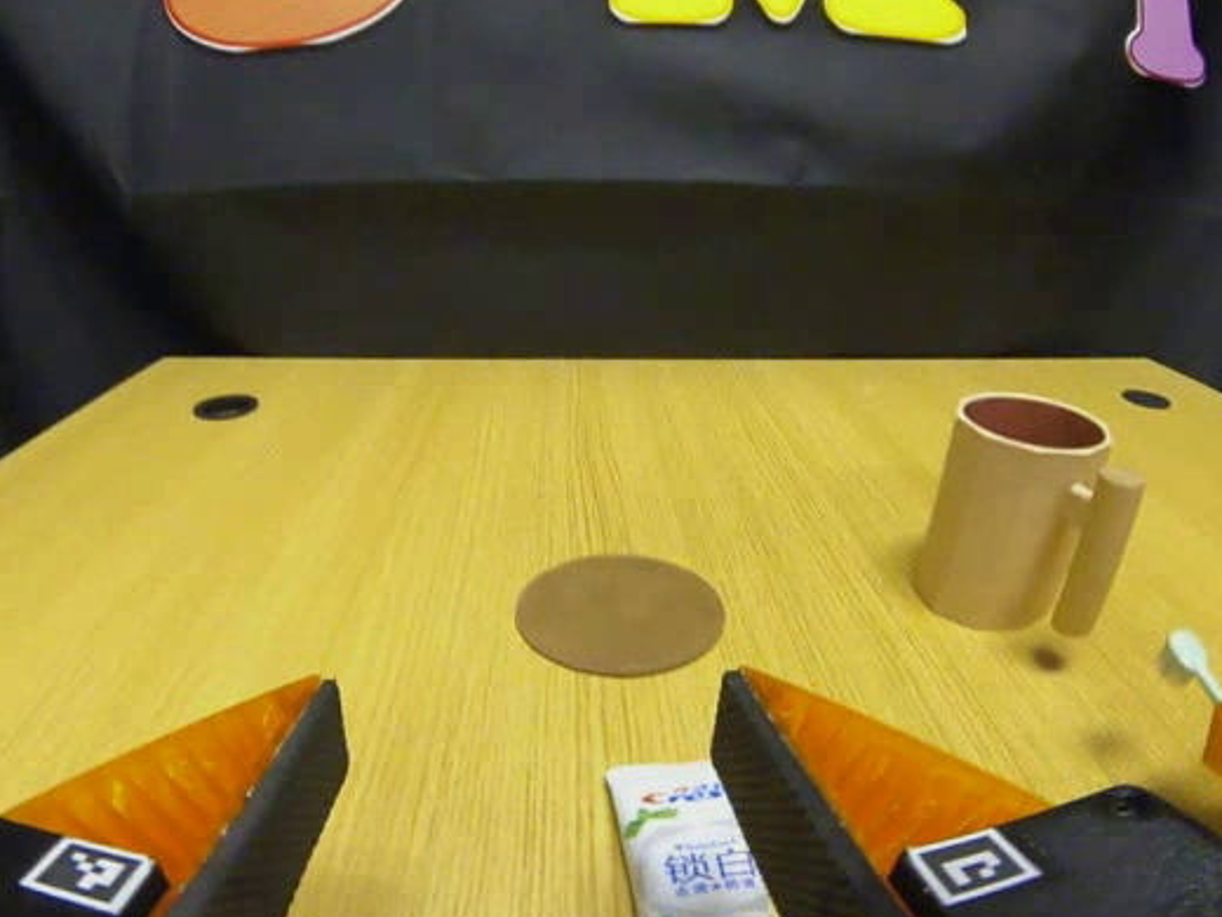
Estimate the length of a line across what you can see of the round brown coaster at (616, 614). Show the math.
Actual span ≈ 8.7 cm
Edges: (515, 616), (724, 616)
Span in pixels = 724 − 515 = 209 px
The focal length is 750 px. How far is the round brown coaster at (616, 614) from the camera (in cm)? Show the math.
Distance from the camera = focal length × actual span / span in pixels = 750 × 8.7 / 209 = 31.2 cm
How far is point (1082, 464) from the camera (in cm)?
23.4
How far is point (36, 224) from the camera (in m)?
0.597
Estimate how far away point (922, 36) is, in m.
0.552
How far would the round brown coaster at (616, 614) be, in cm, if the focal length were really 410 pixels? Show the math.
Distance from the camera = focal length × actual span / span in pixels = 410 × 8.7 / 209 = 17.1 cm
